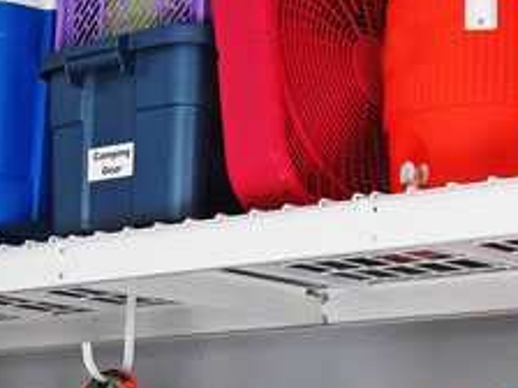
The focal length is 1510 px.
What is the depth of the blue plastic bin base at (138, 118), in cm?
210.7
